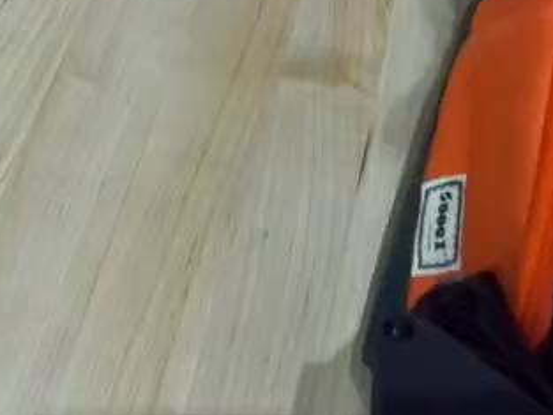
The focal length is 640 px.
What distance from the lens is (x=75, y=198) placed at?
271 millimetres

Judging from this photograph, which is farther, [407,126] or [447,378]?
[407,126]

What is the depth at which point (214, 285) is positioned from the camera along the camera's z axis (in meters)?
0.259

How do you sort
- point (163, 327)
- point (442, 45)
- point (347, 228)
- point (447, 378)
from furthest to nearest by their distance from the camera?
point (442, 45) → point (347, 228) → point (163, 327) → point (447, 378)

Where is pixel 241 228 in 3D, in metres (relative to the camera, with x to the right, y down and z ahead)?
(-0.014, 0.009, 0.270)

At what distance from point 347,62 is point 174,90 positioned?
0.081 m

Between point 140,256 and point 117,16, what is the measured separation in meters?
0.118

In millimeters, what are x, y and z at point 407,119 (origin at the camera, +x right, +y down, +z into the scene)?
(61, -41, 297)

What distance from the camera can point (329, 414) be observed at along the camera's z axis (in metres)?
0.239

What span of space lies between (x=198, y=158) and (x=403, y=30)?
0.401 feet

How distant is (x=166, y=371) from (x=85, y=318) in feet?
0.120

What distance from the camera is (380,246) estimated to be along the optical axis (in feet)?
0.884

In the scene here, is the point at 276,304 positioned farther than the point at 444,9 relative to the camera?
No

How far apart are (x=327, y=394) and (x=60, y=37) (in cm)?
19.4

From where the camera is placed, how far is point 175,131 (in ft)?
0.941

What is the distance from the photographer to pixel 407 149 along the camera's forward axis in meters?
0.290

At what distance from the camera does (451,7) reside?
32.7cm

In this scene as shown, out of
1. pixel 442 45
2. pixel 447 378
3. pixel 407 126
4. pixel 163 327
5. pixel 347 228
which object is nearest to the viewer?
pixel 447 378

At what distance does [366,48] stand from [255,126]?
0.070 m

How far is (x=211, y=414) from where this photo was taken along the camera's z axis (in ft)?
0.781

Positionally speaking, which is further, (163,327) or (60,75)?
(60,75)

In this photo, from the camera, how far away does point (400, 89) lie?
304 millimetres

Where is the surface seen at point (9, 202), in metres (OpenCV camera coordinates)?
(-0.103, -0.002, 0.269)
